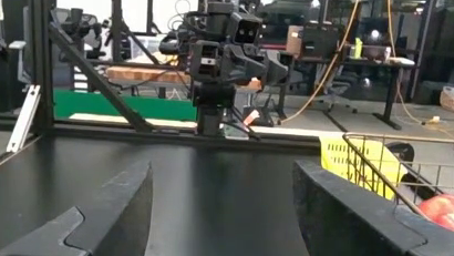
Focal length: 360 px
The fingertips will meet the fruit at 446,210 after a gripper-frame move of 27.5 centimeters right, 18.5 centimeters down and 25.1 centimeters forward.
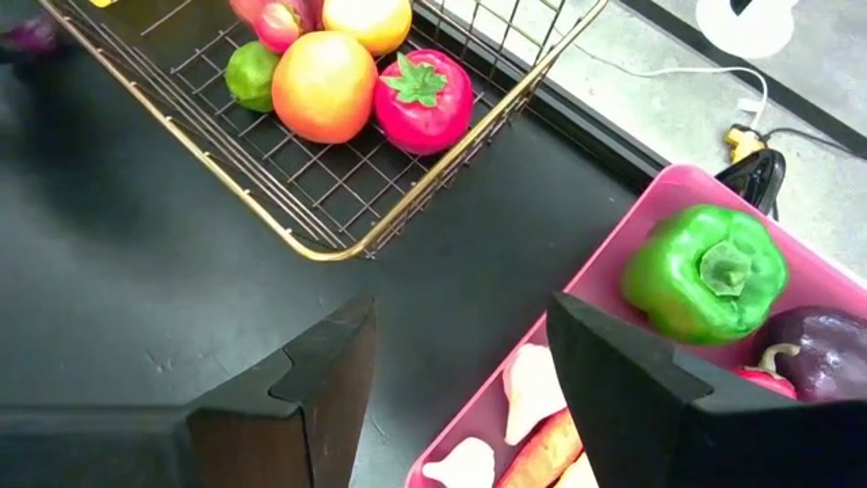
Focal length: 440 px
The fingertips will meet the orange fruit at 323,83 after a gripper-frame move of 8.0 centimeters left, 5.2 centimeters up and 20.3 centimeters forward.
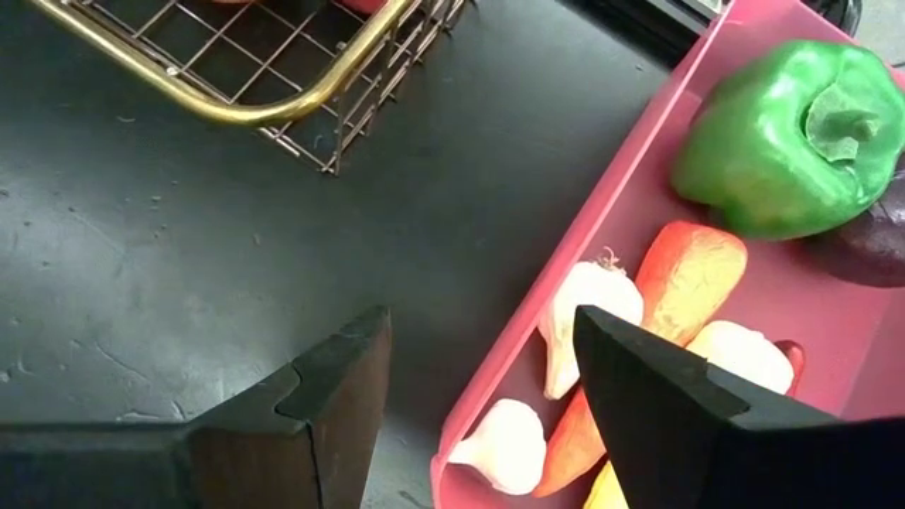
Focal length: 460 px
The fingertips will meet the green pepper at 789,150 after a gripper-frame move of 12.1 centimeters right, 3.1 centimeters up and 8.3 centimeters forward.
